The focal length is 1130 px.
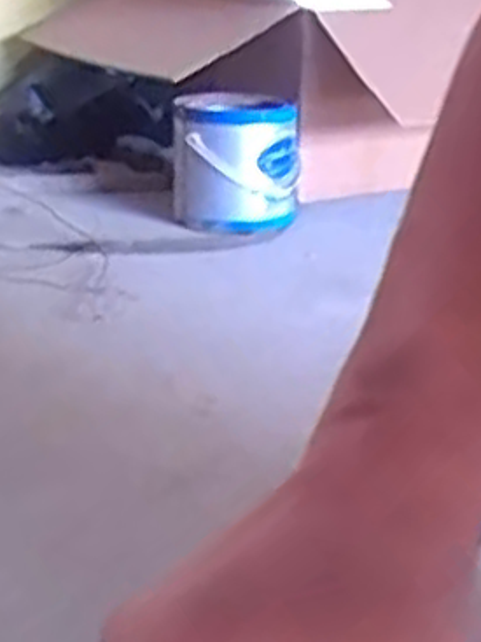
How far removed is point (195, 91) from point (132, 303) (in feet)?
1.347

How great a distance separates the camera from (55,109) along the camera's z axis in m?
1.761

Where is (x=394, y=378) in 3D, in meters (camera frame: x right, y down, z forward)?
(0.040, 0.015, 0.291)

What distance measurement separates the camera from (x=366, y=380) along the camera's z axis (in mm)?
297

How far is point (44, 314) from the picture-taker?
3.643 ft

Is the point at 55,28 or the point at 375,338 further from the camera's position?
the point at 55,28

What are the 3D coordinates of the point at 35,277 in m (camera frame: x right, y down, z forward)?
(-0.217, -0.047, 1.215)

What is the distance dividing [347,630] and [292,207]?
124.0 cm

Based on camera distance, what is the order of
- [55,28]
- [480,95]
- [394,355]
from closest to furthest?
1. [394,355]
2. [480,95]
3. [55,28]

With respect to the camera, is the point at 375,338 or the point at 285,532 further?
the point at 375,338

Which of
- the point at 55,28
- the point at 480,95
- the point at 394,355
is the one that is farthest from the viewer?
the point at 55,28

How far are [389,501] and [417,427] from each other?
21mm

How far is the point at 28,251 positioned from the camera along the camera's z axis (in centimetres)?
129.9

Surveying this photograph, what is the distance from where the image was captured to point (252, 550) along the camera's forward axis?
26.0 cm

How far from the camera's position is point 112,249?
1.305 metres

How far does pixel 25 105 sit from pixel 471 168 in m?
1.481

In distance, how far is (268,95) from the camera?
1.509m

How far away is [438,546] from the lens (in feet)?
0.870

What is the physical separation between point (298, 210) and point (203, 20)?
0.280m

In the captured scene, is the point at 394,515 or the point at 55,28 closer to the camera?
the point at 394,515

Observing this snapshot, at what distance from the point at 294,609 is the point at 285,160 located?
121.8cm

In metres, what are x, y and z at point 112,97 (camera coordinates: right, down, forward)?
(-0.202, -0.355, 1.789)

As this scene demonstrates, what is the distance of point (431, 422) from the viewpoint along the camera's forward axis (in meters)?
0.276
